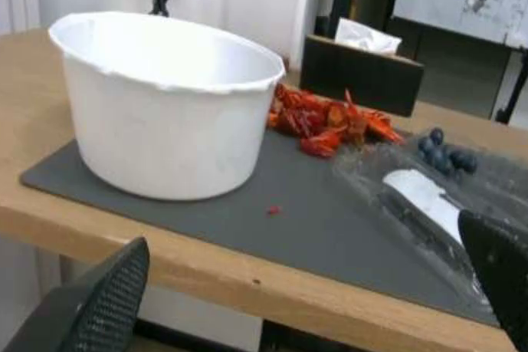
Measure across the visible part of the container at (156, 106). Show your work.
Physical size ≈ 18.2 cm
Edges: (67, 87), (264, 130)
Size in pixels = sqrt((264 - 67)^2 + (130 - 87)^2) = 202 px
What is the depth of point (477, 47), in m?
2.485
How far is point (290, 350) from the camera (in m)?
1.303
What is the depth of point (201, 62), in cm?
49.7
